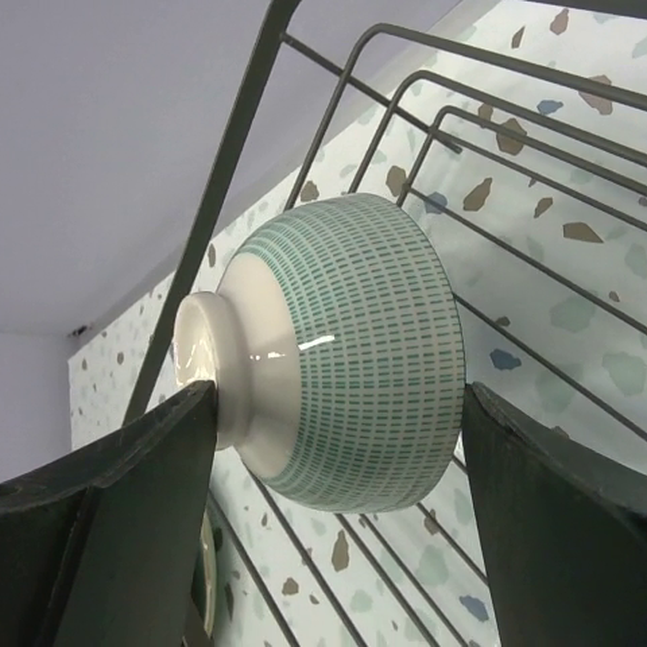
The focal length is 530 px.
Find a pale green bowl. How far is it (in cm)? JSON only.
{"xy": [347, 351], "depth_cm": 13.0}
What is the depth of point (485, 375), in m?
0.25
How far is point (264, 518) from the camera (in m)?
0.37
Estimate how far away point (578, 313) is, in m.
0.22
